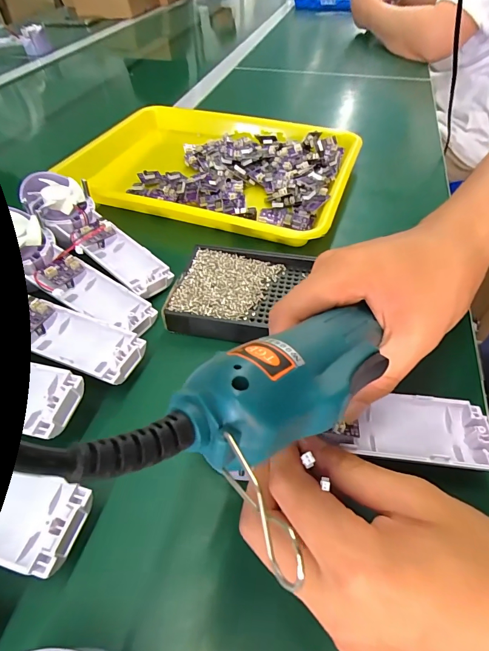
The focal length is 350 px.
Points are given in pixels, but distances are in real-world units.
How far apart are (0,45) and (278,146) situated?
0.851m

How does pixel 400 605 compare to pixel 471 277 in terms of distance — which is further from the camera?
pixel 471 277

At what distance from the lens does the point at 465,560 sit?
0.132 meters

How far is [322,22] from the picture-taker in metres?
1.095

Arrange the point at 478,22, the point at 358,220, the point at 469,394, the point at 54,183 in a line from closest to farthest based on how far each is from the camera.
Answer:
the point at 469,394 → the point at 54,183 → the point at 358,220 → the point at 478,22

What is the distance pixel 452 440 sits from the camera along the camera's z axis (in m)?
0.216

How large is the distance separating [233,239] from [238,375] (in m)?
0.291

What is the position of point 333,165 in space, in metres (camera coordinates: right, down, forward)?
(0.111, -0.198, 0.439)

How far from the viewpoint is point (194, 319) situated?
27.6cm

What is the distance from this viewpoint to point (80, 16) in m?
1.097

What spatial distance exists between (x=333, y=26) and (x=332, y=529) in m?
1.405

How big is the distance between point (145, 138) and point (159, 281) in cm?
34.0

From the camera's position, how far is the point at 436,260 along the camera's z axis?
186mm

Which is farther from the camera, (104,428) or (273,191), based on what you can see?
(273,191)

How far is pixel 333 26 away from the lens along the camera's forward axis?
1.094m

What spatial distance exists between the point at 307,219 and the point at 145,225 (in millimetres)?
182

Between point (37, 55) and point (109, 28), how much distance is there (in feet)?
1.093

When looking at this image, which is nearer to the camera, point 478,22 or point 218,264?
point 218,264

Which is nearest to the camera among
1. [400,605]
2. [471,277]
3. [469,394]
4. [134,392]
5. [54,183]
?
[400,605]

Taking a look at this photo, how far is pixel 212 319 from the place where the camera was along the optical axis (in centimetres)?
27.3

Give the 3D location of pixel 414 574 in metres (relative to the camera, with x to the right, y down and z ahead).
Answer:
(0.060, 0.089, 0.126)

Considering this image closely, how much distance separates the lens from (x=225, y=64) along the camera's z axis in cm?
81.2

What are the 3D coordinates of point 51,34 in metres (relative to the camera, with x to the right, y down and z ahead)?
(-0.568, -0.855, 1.041)
